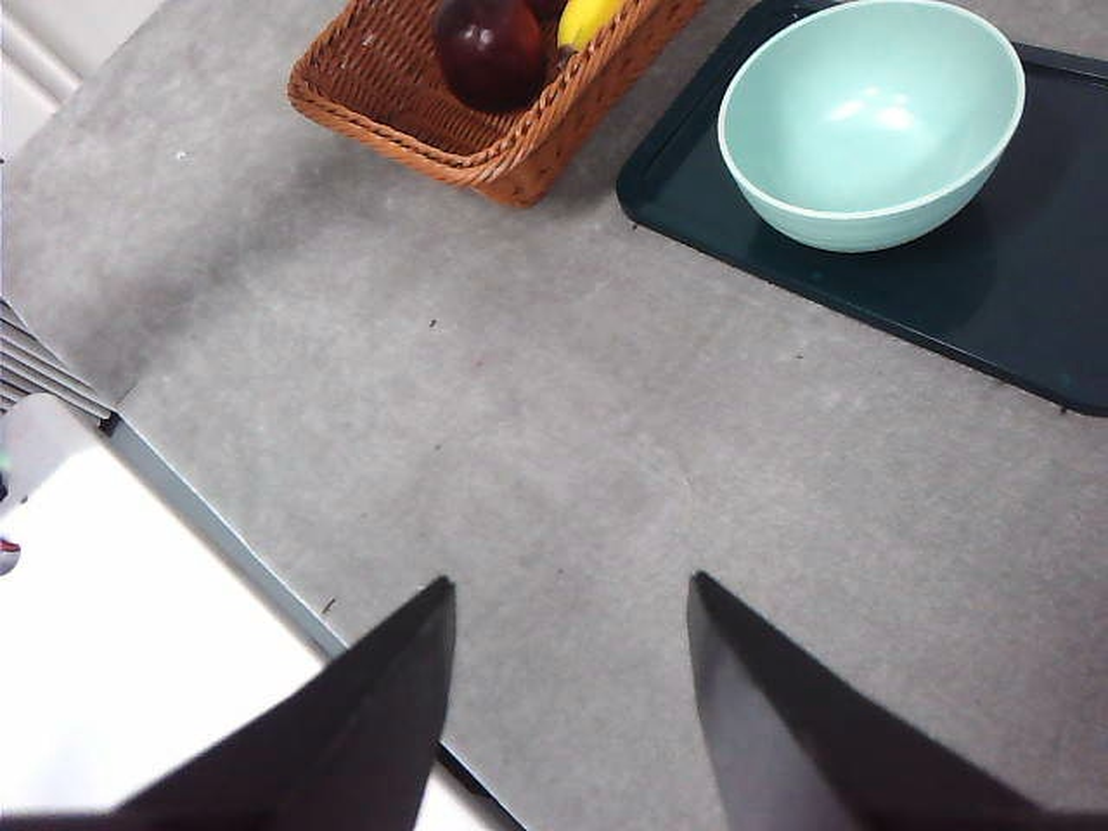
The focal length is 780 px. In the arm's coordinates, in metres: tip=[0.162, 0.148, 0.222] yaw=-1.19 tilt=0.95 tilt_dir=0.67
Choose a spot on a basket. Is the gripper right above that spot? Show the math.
Basket: pixel (418, 120)
Where the gripper would land: (767, 757)
Offset right in the image ≈ -0.171 m
Offset up in the image ≈ 0.378 m
Image right, in the arm's axes = (cos(yaw), sin(yaw)) = (cos(-1.19), sin(-1.19)) = (0.372, -0.928)
Image up, in the arm's axes = (-sin(yaw), cos(yaw)) = (0.928, 0.372)
Move = offset right * image right + offset up * image up = -0.171 * (0.372, -0.928) + 0.378 * (0.928, 0.372) = (0.287, 0.299) m
Goal = tip + move = (0.162, 0.148) + (0.287, 0.299) = (0.449, 0.447) m
Distance to move = sqrt(0.287^2 + 0.299^2) = 0.414 m
Lined up (within 0.02 m)? 0.414 >= 0.02, so no
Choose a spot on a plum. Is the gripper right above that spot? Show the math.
Plum: pixel (490, 51)
Where the gripper would land: (767, 757)
Offset right in the image ≈ -0.099 m
Offset up in the image ≈ 0.356 m
Image right, in the arm's axes = (cos(yaw), sin(yaw)) = (cos(-1.19), sin(-1.19)) = (0.372, -0.928)
Image up, in the arm's axes = (-sin(yaw), cos(yaw)) = (0.928, 0.372)
Move = offset right * image right + offset up * image up = -0.099 * (0.372, -0.928) + 0.356 * (0.928, 0.372) = (0.294, 0.224) m
Goal = tip + move = (0.162, 0.148) + (0.294, 0.224) = (0.456, 0.372) m
Distance to move = sqrt(0.294^2 + 0.224^2) = 0.370 m
Lined up (within 0.02 m)? 0.370 >= 0.02, so no
